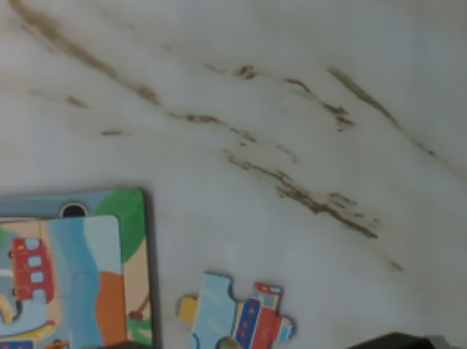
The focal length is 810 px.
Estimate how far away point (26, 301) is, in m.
0.415
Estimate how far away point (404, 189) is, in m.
0.424
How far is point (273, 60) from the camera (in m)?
0.422
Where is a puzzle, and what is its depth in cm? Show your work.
Pixel: (246, 322)
Opposite edges: (179, 308), (292, 331)
Apparent span = sqrt((292 - 179)^2 + (331 - 308)^2) = 115 px
Physical span: about 6.0 cm
Distance from the camera = focal length * physical span / apparent span = 810 * 6.0 / 115 = 42.3 cm
